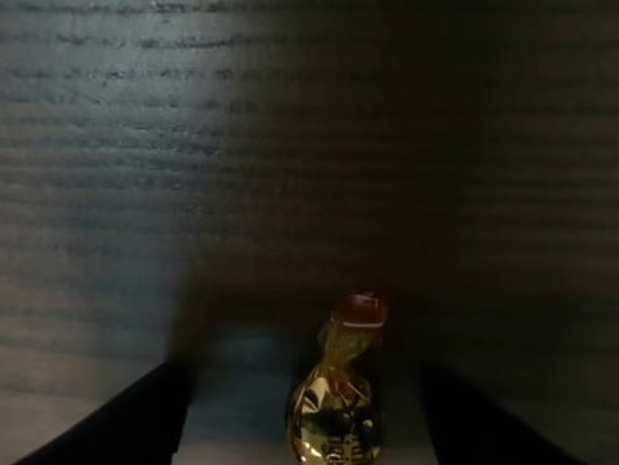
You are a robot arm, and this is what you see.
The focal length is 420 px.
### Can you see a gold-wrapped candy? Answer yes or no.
yes

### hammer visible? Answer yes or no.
no

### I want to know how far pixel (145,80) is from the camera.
approx. 0.07 m

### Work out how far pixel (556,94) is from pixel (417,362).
approx. 0.06 m

